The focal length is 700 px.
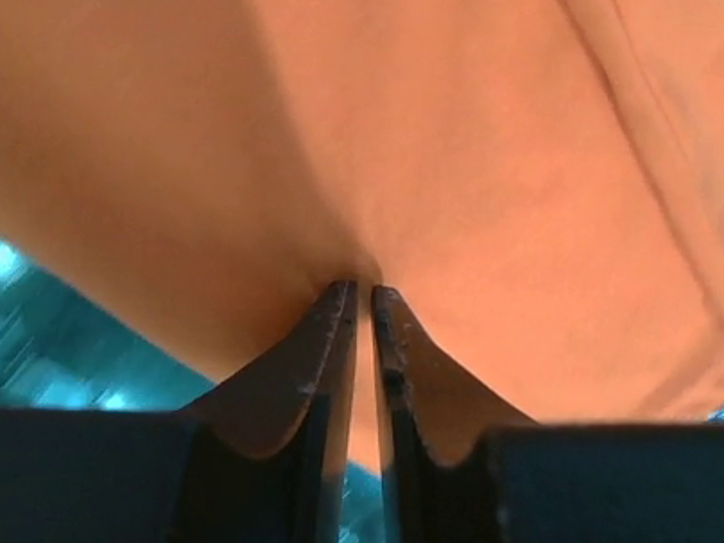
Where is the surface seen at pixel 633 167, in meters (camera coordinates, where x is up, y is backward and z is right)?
(0.025, -0.166, 0.065)

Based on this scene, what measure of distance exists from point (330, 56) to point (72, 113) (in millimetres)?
43

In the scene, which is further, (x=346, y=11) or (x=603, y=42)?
(x=603, y=42)

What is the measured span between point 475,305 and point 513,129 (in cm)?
4.4

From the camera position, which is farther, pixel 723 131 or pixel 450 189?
pixel 723 131

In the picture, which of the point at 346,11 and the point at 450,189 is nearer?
the point at 346,11

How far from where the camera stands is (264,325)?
145 mm

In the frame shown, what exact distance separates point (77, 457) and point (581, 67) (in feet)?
0.448

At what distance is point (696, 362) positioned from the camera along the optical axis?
0.720 ft

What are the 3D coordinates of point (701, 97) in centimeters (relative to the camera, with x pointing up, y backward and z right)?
(4.1, -16.1, 8.0)

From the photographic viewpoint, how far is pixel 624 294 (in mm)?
187

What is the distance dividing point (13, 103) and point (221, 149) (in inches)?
1.29

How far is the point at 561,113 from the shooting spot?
14.9 centimetres

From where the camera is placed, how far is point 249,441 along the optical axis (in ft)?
0.233

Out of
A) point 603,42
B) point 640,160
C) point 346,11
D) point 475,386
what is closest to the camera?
point 475,386

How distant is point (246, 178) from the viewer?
0.124 m

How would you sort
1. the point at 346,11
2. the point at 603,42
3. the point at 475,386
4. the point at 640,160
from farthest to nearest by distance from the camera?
the point at 640,160 → the point at 603,42 → the point at 346,11 → the point at 475,386

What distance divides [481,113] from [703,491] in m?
0.115

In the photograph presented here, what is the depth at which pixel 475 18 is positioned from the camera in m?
0.127

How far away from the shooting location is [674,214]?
0.177 metres

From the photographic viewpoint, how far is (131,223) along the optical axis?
0.120 m

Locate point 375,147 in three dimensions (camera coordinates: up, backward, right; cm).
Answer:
(2.4, -13.2, 0.3)

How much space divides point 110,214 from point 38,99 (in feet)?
0.074
